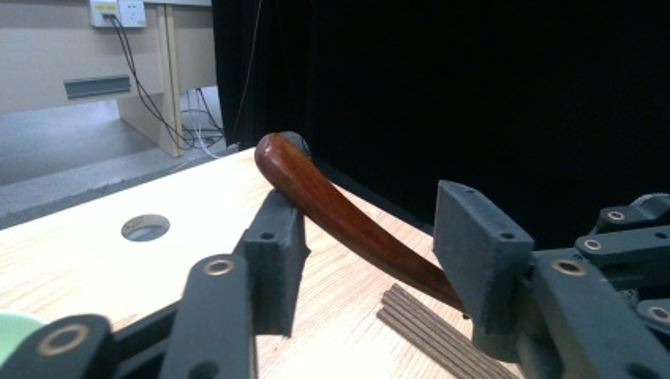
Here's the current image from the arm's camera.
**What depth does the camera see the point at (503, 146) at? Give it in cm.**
I'd estimate 107 centimetres.

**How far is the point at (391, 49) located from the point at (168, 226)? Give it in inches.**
About 41 inches apart.

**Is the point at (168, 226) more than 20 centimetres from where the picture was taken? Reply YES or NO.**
YES.

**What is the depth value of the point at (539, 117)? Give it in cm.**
Around 97 centimetres.

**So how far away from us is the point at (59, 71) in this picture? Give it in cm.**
About 116 centimetres.

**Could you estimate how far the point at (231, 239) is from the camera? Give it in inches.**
Approximately 16 inches.

